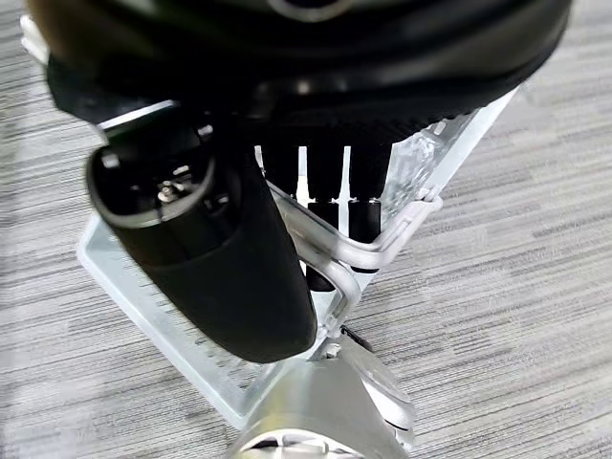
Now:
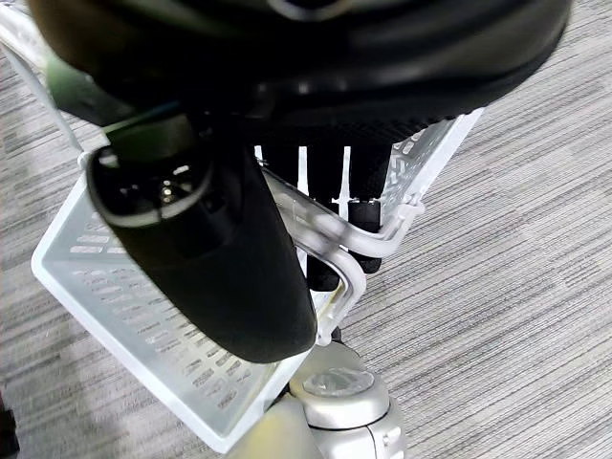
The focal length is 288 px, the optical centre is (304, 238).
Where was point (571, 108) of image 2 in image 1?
[498, 190]
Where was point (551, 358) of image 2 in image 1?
[422, 421]
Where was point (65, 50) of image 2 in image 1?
on the gripper
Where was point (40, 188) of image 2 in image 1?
[23, 172]
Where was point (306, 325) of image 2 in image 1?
on the gripper
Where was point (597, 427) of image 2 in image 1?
out of view
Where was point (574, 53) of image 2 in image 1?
[516, 140]
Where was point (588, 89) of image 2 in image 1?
[521, 176]
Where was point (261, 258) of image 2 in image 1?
on the gripper
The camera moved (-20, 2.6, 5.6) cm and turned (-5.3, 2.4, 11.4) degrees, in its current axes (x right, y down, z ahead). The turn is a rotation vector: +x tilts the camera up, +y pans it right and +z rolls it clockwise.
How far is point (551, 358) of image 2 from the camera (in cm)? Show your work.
Match in image 1: (422, 421)
Lens distortion: small
Without the rotation = (422, 421) rotated by (5.3, -2.4, -11.4) degrees = (432, 359)
Disparity in x = 432 - 551 = -119 px
Pixels from centre = 432 - 304 = 128 px
Depth = (focal length * move right - pixels from centre * move ahead) / disparity = (288 * (-20) - 128 * 5.6) / (-119) = (-5760 - 716.8) / (-119) = -6476.8 / (-119) = 54.4 cm
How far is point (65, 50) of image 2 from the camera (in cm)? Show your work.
Match in image 1: it moves with the camera, so can't triangulate
Estimated depth ≈ 4.6 cm
